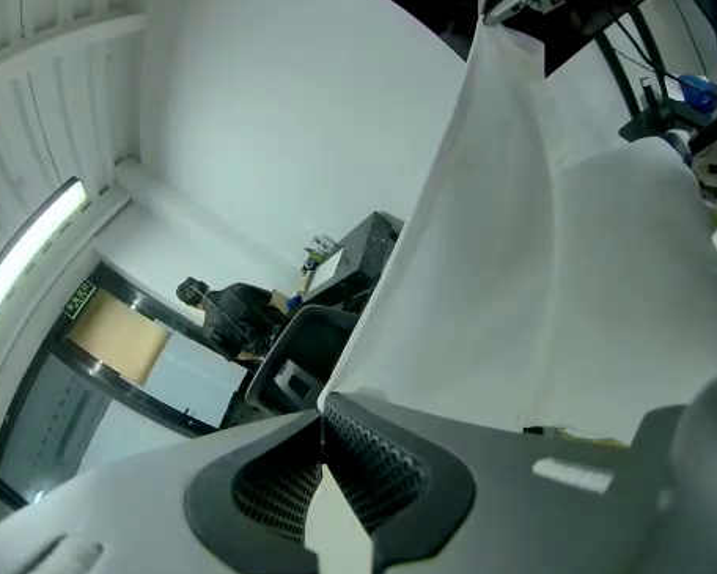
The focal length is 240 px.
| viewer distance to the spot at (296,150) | 1.27 m |
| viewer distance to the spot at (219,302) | 1.23 m |
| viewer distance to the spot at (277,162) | 1.35 m |
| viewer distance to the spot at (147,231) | 1.64 m |
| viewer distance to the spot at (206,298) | 1.22 m |
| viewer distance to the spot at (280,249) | 2.02 m |
